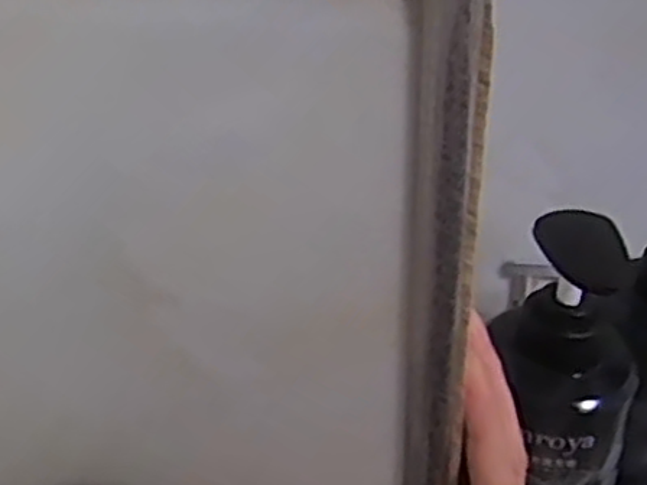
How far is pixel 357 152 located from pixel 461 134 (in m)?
0.028

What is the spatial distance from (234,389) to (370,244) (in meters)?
0.077

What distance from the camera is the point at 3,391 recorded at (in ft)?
1.055

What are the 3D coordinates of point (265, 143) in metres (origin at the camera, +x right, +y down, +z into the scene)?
(-0.016, -0.026, 0.251)

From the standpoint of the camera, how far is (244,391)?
0.308m

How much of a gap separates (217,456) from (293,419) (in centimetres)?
3.4

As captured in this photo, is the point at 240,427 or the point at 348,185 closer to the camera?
the point at 348,185

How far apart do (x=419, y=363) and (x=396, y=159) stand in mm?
73

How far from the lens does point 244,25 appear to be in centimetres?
23.7

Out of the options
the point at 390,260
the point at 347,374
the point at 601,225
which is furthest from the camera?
the point at 601,225

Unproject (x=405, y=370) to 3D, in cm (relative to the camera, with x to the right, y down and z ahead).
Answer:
(2.6, 4.0, 29.3)

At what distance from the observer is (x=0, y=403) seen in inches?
12.79

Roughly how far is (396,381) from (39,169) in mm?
126

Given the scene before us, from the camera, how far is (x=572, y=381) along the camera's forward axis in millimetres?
384

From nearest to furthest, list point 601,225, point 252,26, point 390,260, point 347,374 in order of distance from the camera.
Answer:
point 252,26
point 390,260
point 347,374
point 601,225

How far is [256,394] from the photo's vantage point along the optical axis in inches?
12.13

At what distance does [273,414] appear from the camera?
31.2 centimetres

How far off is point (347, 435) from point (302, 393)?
23mm

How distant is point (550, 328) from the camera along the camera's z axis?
0.388m

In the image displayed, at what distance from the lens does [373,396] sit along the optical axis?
0.302 m

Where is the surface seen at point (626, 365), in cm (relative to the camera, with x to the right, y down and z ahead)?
(13.9, 5.7, 42.6)

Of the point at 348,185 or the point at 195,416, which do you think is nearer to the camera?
the point at 348,185
